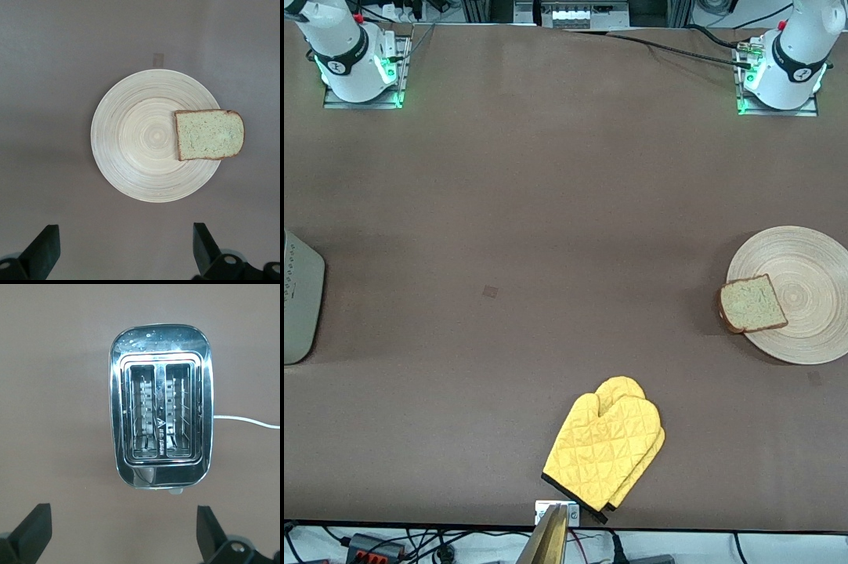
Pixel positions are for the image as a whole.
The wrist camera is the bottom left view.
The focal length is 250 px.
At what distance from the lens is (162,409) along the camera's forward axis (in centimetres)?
36.8

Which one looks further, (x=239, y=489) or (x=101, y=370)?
(x=239, y=489)

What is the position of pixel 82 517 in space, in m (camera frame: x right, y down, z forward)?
(-0.138, 0.226, 0.600)

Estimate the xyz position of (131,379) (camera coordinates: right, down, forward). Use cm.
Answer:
(-1.3, -6.6, 36.7)

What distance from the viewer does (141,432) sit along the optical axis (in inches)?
16.46

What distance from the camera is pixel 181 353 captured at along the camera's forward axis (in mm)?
354

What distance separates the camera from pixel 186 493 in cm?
58.3

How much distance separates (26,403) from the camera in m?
0.56

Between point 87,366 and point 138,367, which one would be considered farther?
point 87,366

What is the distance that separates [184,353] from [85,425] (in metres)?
0.30

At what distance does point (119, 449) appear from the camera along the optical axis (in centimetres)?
38.3

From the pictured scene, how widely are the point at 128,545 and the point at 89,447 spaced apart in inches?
10.29

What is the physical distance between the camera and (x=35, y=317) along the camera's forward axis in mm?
527

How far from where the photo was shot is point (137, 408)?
1.342ft

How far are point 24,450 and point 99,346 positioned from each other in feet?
0.97

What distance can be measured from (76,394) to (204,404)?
0.994ft

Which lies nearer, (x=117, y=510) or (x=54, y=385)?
(x=54, y=385)
